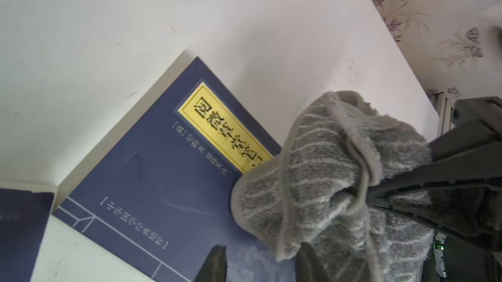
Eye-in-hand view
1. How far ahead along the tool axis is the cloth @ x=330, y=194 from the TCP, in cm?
5.1 cm.
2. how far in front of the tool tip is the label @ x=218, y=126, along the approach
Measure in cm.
12.4 cm.
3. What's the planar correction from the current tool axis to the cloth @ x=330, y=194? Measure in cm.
Right: 3.8 cm and down: 2.1 cm.
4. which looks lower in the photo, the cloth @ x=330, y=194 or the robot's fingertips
The robot's fingertips.
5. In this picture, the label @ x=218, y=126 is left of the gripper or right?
Left.
